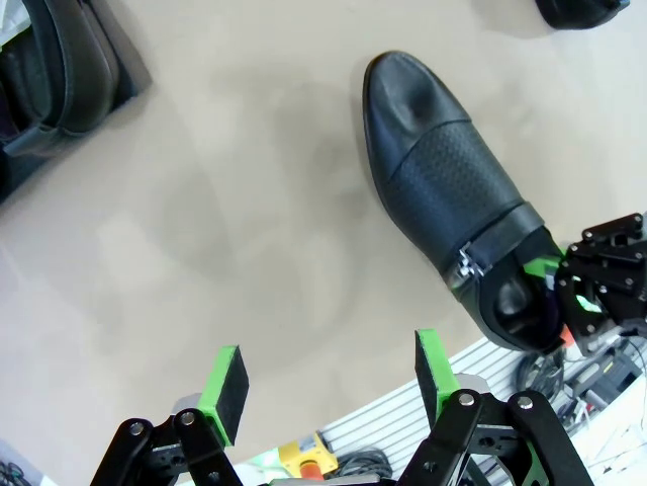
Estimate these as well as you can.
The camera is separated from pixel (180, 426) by 90 mm.
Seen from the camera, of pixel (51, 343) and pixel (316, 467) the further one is pixel (316, 467).
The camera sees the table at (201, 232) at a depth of 305 mm.
